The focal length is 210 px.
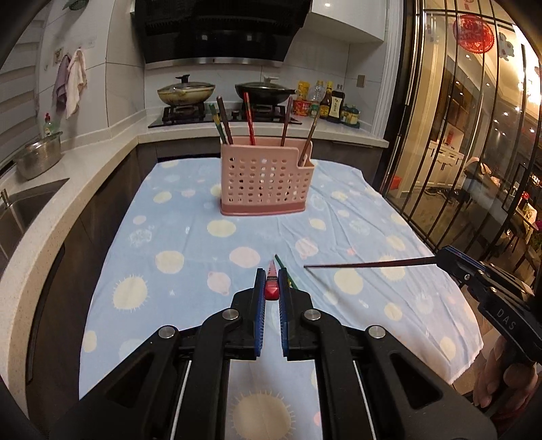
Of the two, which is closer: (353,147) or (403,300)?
(403,300)

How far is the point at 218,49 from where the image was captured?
911 mm

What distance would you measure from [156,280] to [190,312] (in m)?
0.077

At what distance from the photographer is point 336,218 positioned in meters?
0.446

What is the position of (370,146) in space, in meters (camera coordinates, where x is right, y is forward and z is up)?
(0.559, 1.040, 0.418)

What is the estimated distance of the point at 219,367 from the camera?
0.168 feet

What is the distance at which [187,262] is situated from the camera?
0.994 ft

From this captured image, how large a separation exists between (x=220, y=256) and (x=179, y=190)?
9.28 inches

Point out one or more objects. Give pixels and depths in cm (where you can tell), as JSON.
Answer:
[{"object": "red chopstick", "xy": [271, 288], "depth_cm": 11.4}, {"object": "pink perforated utensil holder", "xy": [266, 176], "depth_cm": 37.9}, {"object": "dark brown chopstick", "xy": [369, 263]}, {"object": "blue dotted cloth", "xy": [190, 257], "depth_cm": 31.1}]

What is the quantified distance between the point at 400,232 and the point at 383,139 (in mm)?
896

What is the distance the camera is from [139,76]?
84.4 cm

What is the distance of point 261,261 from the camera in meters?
0.327

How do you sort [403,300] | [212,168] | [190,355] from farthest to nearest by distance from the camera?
[212,168]
[403,300]
[190,355]

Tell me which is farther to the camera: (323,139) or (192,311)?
(323,139)

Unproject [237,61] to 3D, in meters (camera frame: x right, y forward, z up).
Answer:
(-0.211, 1.020, 0.995)

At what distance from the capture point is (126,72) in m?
0.657

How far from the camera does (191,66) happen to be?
0.988m

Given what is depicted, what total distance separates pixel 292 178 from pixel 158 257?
283mm
